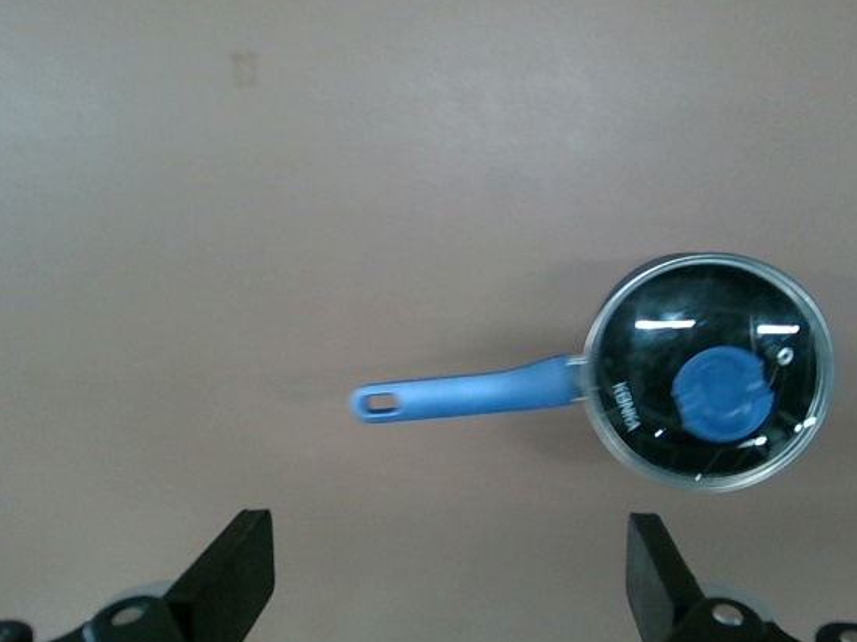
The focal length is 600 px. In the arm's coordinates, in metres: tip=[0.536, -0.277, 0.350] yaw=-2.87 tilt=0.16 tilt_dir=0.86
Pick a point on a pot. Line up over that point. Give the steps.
Pot: pixel (626, 385)
Spot straight below the gripper: (534, 295)
Offset right in the image ≈ 0.071 m
Offset up in the image ≈ -0.049 m
Image right, in the arm's axes = (cos(yaw), sin(yaw)) = (cos(-2.87), sin(-2.87)) = (-0.963, -0.268)
Image up, in the arm's axes = (-sin(yaw), cos(yaw)) = (0.268, -0.963)
Move = offset right · image right + offset up · image up = 0.071 · (-0.963, -0.268) + (-0.049) · (0.268, -0.963) = (-0.082, 0.028) m
Goal = tip + move = (0.536, -0.277) + (-0.082, 0.028) = (0.454, -0.249) m
Length of the move = √((-0.082)² + 0.028²) = 0.087 m
Lined up to begin with (within 0.02 m)? 0.087 ≥ 0.02, so no
